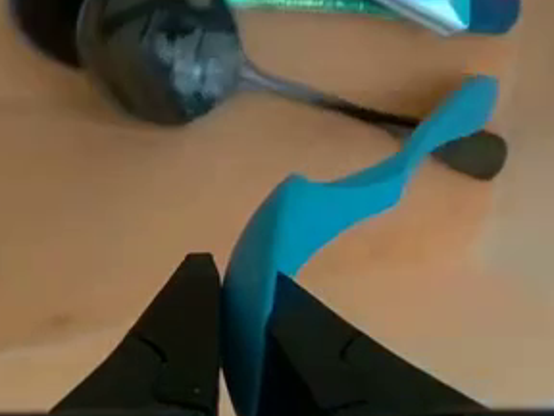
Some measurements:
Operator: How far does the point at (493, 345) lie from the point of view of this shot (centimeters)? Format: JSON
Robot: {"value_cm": 27.5}
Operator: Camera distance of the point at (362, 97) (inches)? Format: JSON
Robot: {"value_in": 7.8}
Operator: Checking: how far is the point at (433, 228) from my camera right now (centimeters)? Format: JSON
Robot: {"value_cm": 23.3}
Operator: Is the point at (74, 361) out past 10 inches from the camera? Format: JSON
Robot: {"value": false}
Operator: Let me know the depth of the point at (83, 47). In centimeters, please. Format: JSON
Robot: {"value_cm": 12.9}
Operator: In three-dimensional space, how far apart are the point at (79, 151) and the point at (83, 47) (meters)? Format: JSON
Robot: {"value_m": 0.030}
